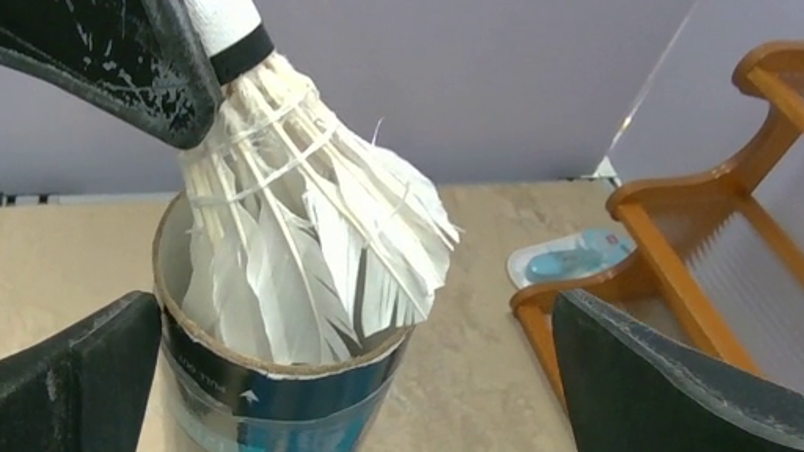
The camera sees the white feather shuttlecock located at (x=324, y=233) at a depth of 5.3 inches.
